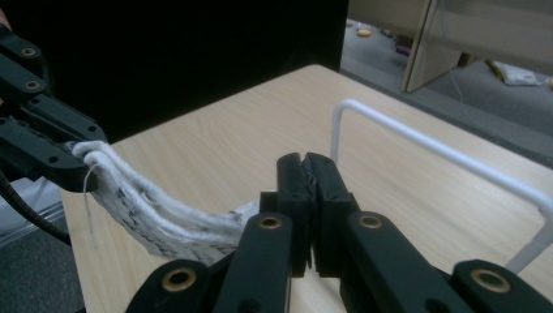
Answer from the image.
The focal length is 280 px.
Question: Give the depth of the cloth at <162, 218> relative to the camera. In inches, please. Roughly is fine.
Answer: The cloth at <162, 218> sits about 5 inches away.

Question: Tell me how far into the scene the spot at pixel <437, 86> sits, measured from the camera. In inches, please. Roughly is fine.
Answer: 70 inches or so.

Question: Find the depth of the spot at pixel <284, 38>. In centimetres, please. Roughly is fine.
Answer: Depth: 146 centimetres.

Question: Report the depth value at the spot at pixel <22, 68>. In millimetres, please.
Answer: That's 131 millimetres.

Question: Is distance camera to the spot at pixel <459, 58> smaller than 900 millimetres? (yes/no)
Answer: No.

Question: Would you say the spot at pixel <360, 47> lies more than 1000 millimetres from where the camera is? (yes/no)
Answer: Yes.

